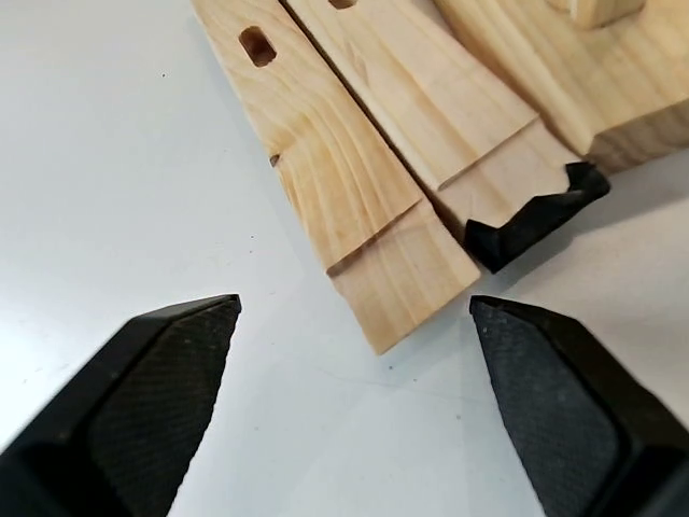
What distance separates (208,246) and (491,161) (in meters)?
0.105

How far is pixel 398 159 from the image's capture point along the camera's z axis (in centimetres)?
10.7

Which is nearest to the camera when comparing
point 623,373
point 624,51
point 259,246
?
point 623,373

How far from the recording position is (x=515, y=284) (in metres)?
0.095

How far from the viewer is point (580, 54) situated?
88mm

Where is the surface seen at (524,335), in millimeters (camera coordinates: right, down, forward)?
(37, 11, 70)

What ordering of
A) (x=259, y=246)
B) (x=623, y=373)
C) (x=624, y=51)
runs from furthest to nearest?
(x=259, y=246) → (x=624, y=51) → (x=623, y=373)

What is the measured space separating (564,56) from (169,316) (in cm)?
12.1

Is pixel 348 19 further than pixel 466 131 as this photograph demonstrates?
Yes

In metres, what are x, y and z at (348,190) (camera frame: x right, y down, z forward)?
(-0.001, -0.029, 0.103)

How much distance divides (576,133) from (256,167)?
11.3 centimetres

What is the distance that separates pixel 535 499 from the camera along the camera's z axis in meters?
0.077

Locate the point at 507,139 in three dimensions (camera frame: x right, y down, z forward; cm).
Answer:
(4.3, -4.0, 9.1)

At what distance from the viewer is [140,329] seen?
0.065m

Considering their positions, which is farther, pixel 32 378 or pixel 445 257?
pixel 32 378

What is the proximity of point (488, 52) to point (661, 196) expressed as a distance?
2.75 inches

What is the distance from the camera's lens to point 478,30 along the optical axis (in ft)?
0.363

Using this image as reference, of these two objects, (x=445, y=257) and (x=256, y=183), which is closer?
(x=445, y=257)

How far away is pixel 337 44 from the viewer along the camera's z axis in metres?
0.120

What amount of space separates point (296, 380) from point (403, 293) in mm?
44

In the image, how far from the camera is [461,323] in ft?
0.311

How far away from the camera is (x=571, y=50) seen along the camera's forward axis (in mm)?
90
